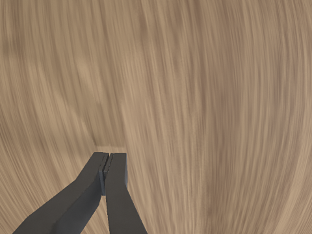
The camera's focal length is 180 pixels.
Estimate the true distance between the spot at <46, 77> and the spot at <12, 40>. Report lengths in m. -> ~0.045 meters
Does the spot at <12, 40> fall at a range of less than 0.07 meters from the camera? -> Nope.
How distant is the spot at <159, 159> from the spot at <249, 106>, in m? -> About 0.076 meters apart.
